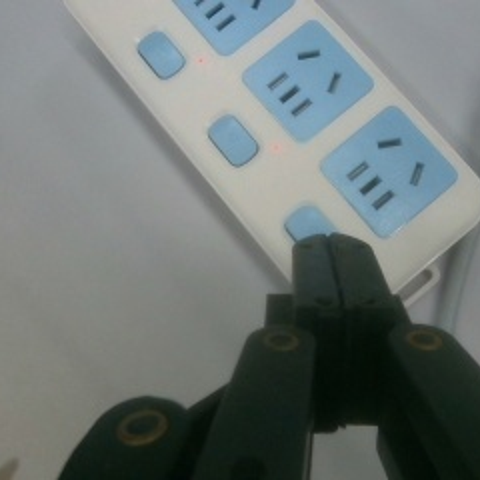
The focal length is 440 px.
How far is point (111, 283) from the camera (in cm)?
17.5
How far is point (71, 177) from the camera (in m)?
0.181
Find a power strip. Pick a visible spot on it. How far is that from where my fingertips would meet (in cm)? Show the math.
Where the fingertips would meet: pixel (323, 265), depth: about 11.2 cm
Power strip: pixel (313, 145), depth: about 14.7 cm
Forward = object depth - fingertip depth = 14.7 - 11.2 = 3.5 cm
Right of the fingertips: about -0.1 cm
Down from the fingertips: about -3.9 cm
Straight-line distance = sqrt(forward^2 + right^2 + down^2) = sqrt(3.5^2 + (-0.1)^2 + (-3.9)^2) = 5.2 cm
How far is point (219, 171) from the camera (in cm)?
14.8
